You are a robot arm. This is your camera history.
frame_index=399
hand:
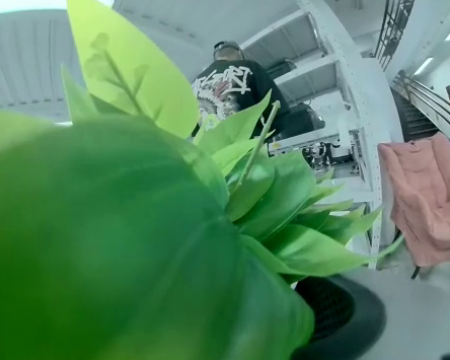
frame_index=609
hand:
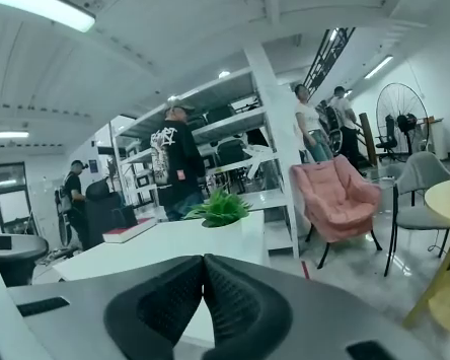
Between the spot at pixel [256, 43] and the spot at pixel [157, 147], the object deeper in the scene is the spot at pixel [256, 43].
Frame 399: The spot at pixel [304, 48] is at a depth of 45.2 in.
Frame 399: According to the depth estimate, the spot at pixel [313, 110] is 39.2 in from the camera.
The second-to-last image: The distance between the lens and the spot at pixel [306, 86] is 43.0 in.
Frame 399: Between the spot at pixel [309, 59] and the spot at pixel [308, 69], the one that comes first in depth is the spot at pixel [308, 69].
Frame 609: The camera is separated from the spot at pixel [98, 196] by 42.4 in.
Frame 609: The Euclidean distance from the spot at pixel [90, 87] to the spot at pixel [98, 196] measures 87.2 in.
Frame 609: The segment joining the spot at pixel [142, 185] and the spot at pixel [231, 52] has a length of 95.2 in.
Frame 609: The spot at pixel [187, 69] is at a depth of 82.7 in.
